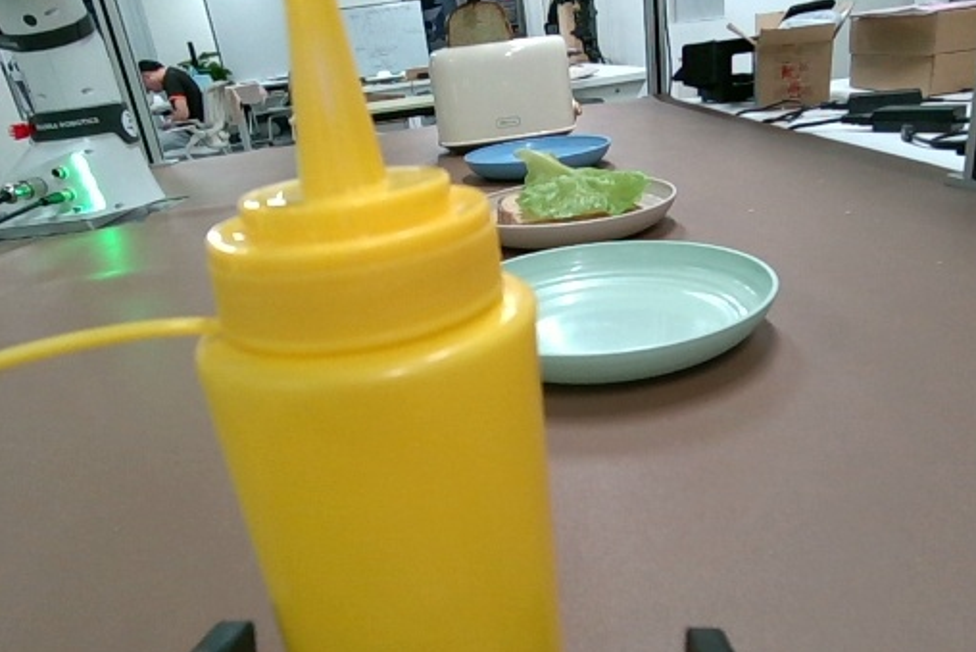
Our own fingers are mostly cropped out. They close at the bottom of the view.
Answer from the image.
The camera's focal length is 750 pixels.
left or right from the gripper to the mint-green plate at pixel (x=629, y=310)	right
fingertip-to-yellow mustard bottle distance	8.4 centimeters
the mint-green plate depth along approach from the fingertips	30.0 centimeters
